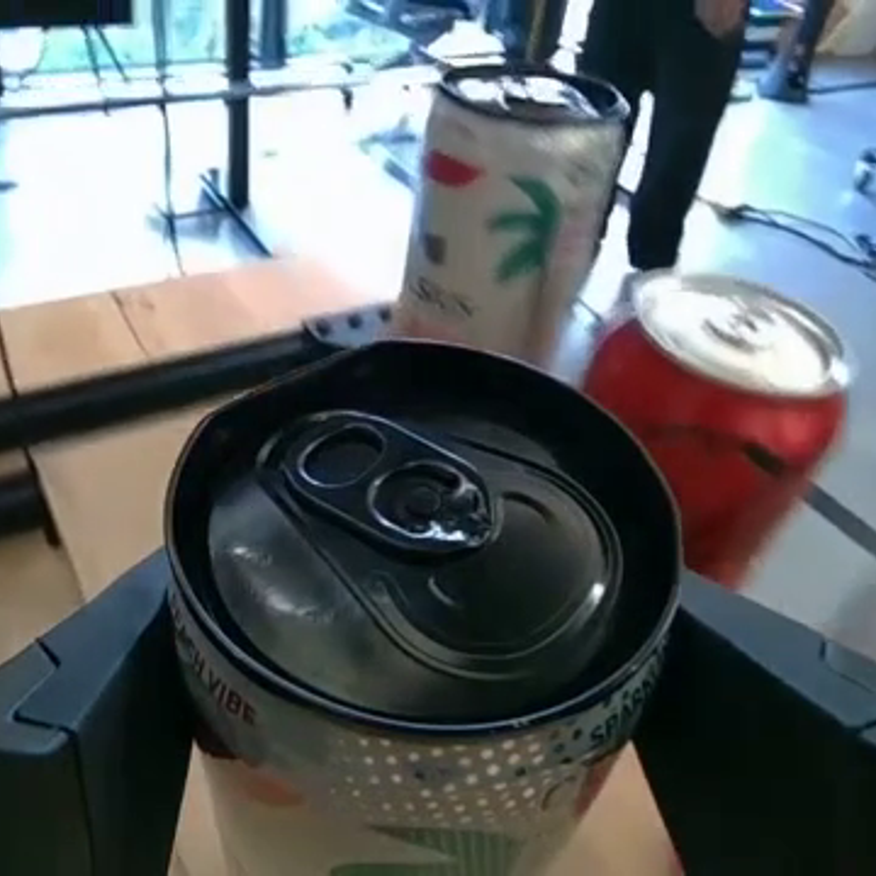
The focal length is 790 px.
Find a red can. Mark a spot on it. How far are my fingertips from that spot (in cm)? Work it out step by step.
Where the fingertips would meet: at (423, 574), depth ≈ 10.9 cm
Red can: at (716, 373), depth ≈ 18.4 cm
Ahead = object depth − fingertip depth = 18.4 − 10.9 = 7.5 cm
Right of the fingertips ≈ 7.6 cm
Down from the fingertips ≈ -3.4 cm
Distance = √(ahead² + right² + down²) = √(7.5² + 7.6² + (-3.4)²) = 11.2 cm
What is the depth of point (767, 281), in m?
2.40
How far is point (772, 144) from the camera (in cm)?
327.7
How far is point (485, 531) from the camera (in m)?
0.08
